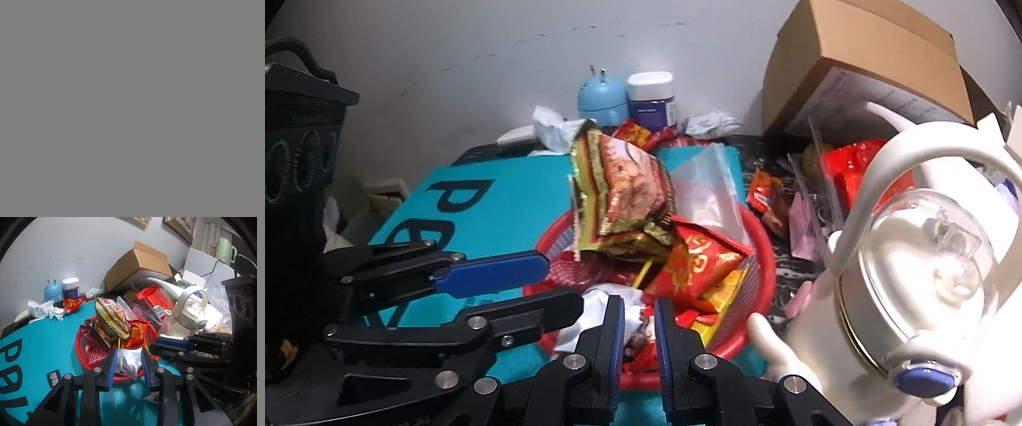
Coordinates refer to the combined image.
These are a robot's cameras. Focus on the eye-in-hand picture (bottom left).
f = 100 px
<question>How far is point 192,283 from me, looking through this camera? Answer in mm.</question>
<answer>398mm.</answer>
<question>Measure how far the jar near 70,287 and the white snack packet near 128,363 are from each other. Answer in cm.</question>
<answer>34.6cm.</answer>
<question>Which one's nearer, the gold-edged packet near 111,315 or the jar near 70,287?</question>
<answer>The gold-edged packet.</answer>
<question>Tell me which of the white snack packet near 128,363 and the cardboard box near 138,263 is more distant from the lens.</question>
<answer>The cardboard box.</answer>
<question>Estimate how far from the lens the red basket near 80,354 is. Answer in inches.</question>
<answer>6.3in.</answer>
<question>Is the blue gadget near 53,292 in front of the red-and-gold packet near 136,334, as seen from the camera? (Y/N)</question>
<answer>N.</answer>
